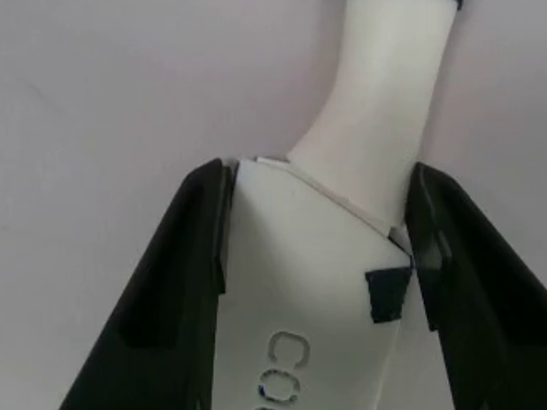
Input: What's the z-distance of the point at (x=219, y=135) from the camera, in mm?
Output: 127 mm
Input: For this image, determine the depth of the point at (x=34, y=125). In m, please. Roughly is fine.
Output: 0.13 m
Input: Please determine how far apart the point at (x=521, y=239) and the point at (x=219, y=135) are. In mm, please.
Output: 77 mm
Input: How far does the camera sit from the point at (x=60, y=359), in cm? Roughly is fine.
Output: 14 cm
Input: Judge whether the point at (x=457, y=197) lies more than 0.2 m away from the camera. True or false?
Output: False
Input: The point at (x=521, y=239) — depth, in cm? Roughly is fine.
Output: 13 cm
